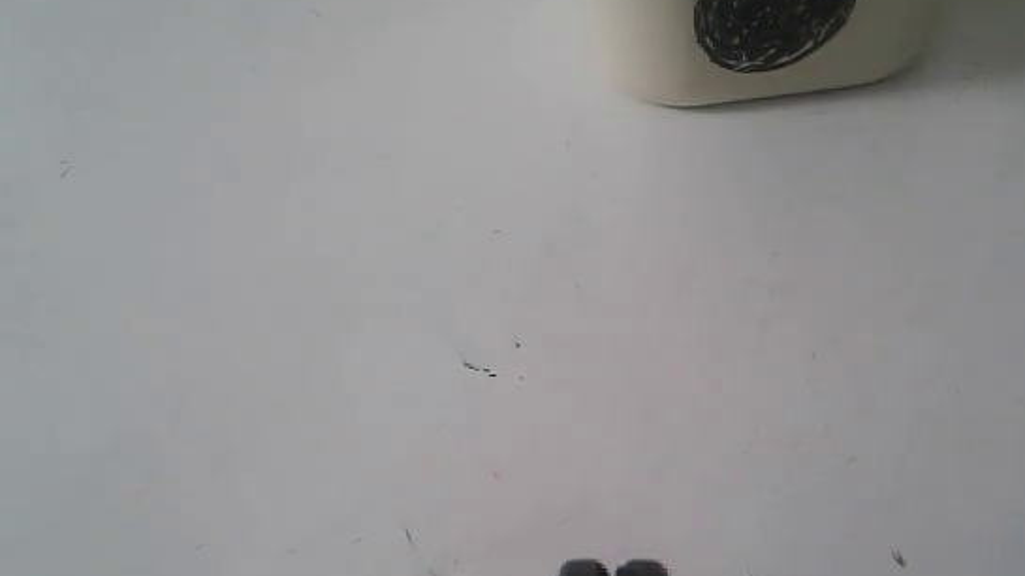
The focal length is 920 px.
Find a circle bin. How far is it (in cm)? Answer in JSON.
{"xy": [762, 29], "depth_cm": 33.5}
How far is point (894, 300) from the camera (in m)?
0.323
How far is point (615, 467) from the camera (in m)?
0.290
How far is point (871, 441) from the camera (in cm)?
28.9
